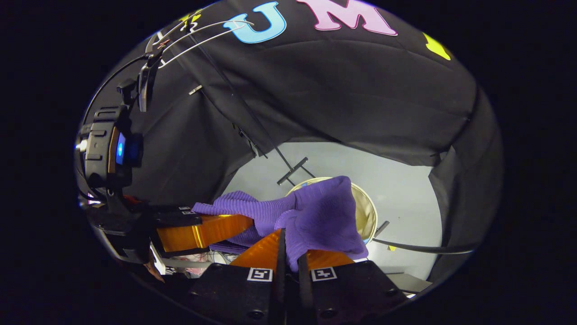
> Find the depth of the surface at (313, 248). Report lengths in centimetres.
9.4 cm
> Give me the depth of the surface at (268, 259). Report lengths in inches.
3.1 in
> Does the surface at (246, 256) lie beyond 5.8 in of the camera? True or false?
False
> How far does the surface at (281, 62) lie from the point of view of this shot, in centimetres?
46.9 cm
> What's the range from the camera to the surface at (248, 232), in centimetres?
17.0 cm
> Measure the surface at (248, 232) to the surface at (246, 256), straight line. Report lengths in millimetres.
96 mm
